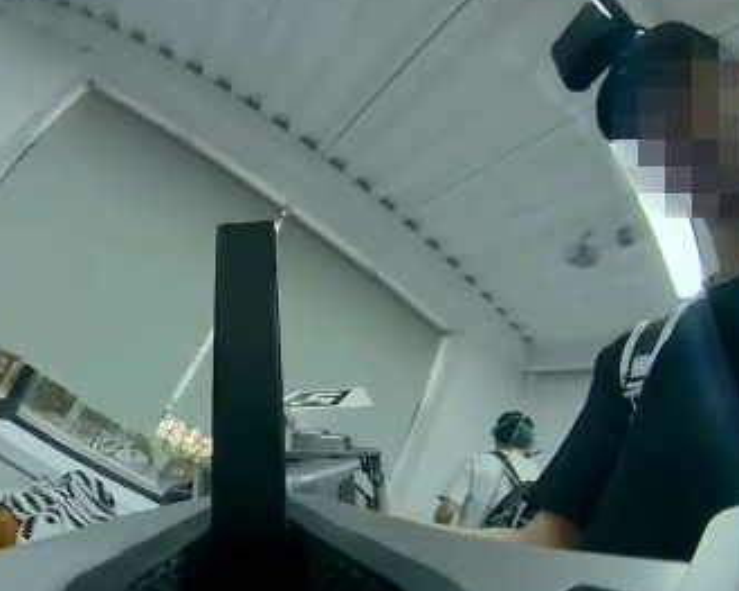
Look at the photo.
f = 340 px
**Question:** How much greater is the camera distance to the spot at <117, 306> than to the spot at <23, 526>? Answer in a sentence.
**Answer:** The distance from the camera to the spot at <117, 306> minus the distance to the spot at <23, 526> comes out to 99 cm.

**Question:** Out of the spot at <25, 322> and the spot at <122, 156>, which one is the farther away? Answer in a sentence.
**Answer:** Of the spot at <25, 322> and the spot at <122, 156>, the one with the larger depth is the spot at <122, 156>.

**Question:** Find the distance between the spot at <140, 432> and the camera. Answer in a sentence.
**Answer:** The distance between the lens and the spot at <140, 432> is 149 cm.

